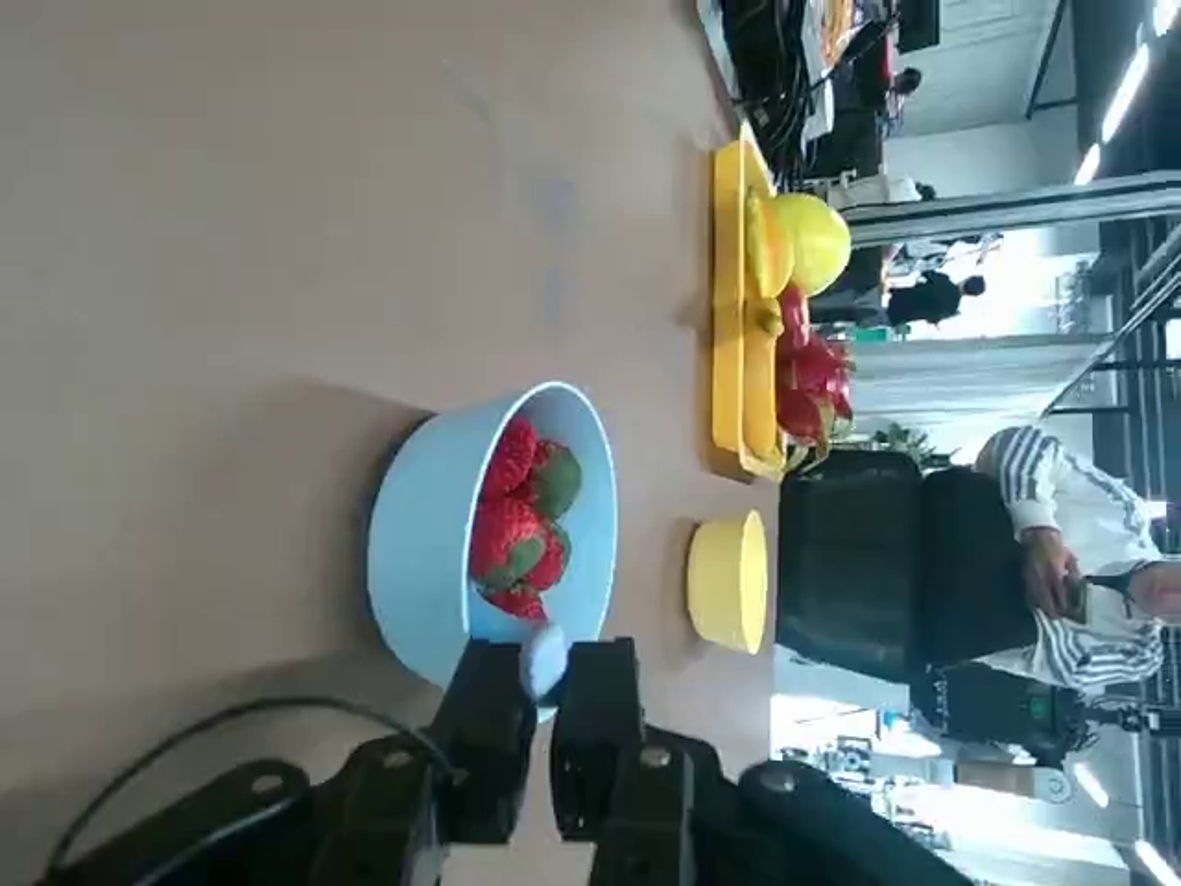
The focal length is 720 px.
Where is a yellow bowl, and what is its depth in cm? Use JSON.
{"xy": [727, 552], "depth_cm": 55.6}
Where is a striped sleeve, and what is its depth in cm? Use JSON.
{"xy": [1030, 462], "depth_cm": 139.7}
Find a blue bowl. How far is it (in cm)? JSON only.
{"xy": [429, 608], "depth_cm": 20.6}
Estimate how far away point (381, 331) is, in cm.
24.2
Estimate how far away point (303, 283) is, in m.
0.21
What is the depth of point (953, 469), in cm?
150.0
